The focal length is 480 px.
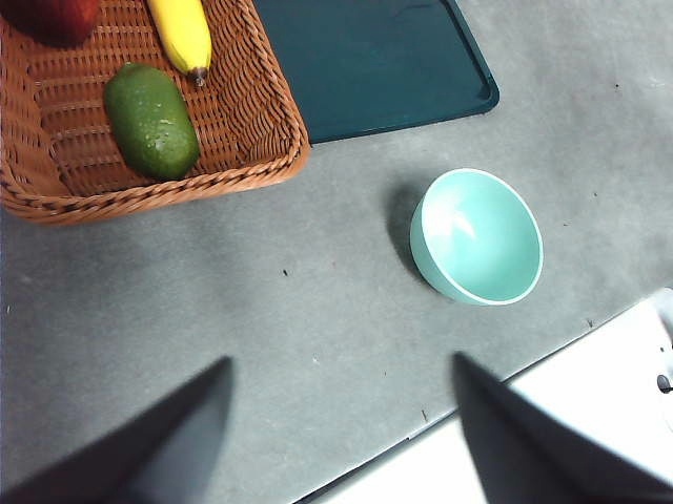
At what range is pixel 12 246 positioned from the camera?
0.31 meters

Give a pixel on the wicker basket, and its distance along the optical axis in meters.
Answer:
[159, 195], 0.295 meters

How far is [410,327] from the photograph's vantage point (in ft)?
1.32

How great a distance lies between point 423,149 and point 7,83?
1.111 ft

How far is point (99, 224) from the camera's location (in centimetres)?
33.1

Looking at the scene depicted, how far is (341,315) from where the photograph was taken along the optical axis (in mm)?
381

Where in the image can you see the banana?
(180, 30)

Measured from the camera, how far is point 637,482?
0.07 metres

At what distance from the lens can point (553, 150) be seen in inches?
21.73

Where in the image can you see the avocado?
[150, 122]

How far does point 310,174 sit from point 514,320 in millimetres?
234

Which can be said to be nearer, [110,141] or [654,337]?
[110,141]

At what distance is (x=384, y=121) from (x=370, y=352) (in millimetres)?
222

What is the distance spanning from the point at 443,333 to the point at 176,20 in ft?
1.07

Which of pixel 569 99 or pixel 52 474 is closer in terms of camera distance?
pixel 52 474

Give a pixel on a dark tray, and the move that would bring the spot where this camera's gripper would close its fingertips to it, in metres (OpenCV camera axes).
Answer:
(368,63), offset (0.023, -0.219, 0.354)

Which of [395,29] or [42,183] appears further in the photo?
[395,29]

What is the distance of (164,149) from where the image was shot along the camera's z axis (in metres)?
0.30

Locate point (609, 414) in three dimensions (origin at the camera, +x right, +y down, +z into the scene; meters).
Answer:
(0.252, 0.154, 0.456)

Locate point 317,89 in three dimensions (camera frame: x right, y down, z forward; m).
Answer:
(-0.025, -0.150, 0.440)

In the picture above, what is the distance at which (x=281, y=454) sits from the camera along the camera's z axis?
33.0 centimetres
